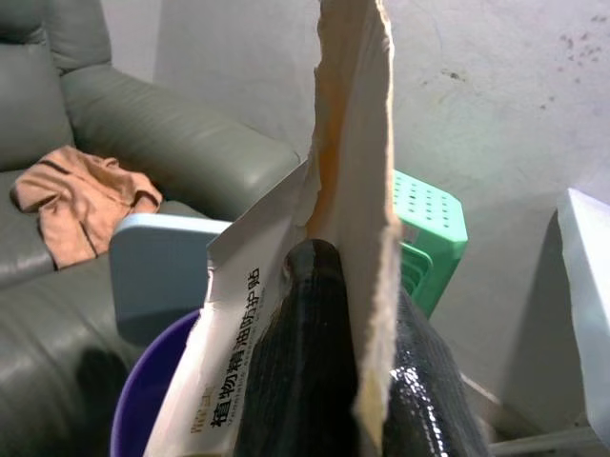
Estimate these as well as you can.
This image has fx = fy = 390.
From the viewpoint of this photo, the spot at (x=140, y=132) is 84 cm away.
The spot at (x=588, y=134) is at a depth of 86 cm.
Looking at the spot at (x=209, y=359) and the spot at (x=123, y=275), the one further back is the spot at (x=123, y=275).
